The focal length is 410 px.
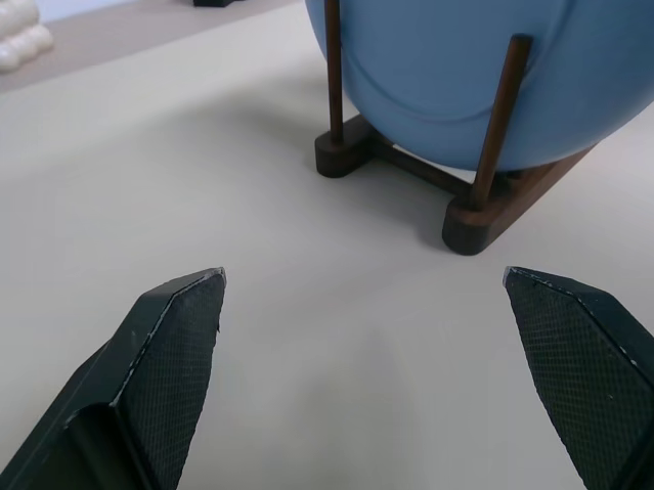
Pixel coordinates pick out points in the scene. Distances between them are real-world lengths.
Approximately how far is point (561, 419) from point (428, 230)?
0.137m

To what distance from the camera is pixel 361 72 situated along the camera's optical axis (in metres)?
0.205

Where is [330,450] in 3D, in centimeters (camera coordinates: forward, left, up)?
(12.2, -0.1, -6.3)

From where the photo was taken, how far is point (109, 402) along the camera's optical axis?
0.055m

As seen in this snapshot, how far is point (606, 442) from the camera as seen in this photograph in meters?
0.065

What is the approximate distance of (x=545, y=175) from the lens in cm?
21.0

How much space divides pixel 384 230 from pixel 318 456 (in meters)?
0.119

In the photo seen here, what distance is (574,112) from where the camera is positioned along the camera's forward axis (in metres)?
0.147

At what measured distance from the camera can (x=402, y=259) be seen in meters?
0.195

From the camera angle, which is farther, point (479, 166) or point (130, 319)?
point (479, 166)

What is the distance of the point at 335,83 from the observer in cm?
21.7

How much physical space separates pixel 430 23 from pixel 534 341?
0.437 ft

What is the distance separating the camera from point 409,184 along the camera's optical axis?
0.237 m

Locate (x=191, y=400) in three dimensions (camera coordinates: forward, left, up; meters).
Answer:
(0.078, 0.026, -0.030)

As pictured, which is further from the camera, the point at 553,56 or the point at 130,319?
the point at 553,56

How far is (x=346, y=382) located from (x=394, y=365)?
19mm

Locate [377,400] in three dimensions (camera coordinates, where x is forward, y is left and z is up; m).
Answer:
(0.137, -0.017, -0.053)

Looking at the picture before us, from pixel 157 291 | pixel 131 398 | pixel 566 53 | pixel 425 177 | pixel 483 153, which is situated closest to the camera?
pixel 131 398

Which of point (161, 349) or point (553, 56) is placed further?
point (553, 56)

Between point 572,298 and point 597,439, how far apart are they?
0.080ft

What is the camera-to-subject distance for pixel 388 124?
21.3 cm

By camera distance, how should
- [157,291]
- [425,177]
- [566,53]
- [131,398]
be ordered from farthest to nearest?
[425,177] → [566,53] → [157,291] → [131,398]

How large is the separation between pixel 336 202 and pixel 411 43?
8.9cm
